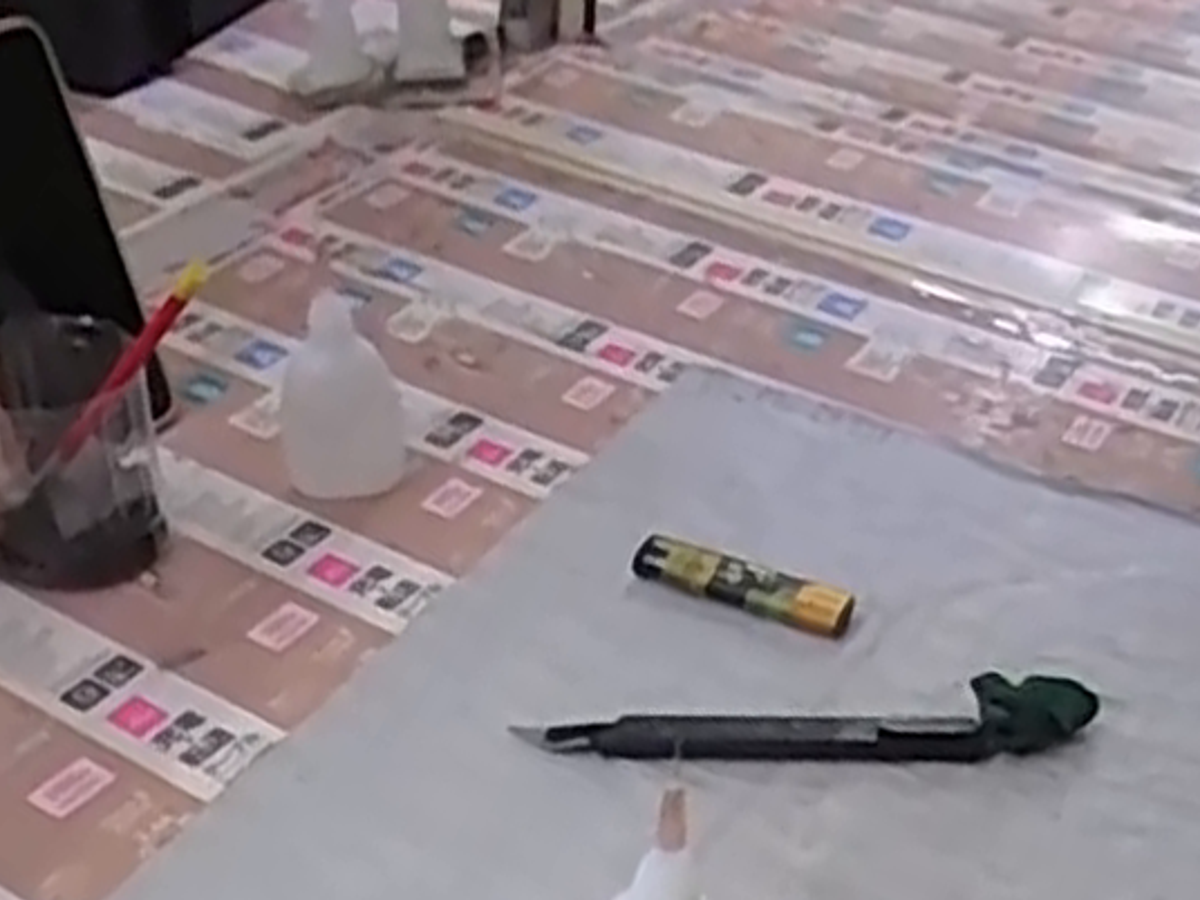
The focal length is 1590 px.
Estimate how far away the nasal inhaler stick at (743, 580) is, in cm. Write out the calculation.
Opposite edges: (635, 552), (851, 619)
Physical span across the view ≈ 8.2 cm
Span in the image = √((851 - 635)² + (619 - 552)²) = 226 px
Distance = focal length · physical span / span in the image = 1590 · 8.2 / 226 = 57.7 cm
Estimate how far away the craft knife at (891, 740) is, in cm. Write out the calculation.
Opposite edges: (551, 752), (1095, 692)
Physical span across the view ≈ 17.9 cm
Span in the image = √((1095 - 551)² + (752 - 692)²) = 547 px
Distance = focal length · physical span / span in the image = 1590 · 17.9 / 547 = 52.0 cm
